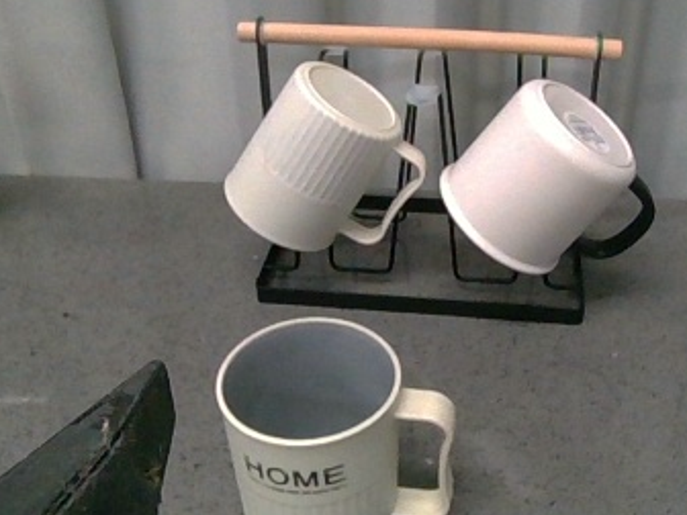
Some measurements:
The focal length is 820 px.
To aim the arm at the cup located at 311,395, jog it 6.8 centimeters left and 23.4 centimeters down.
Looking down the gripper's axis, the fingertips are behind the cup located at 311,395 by 24.3 centimeters.
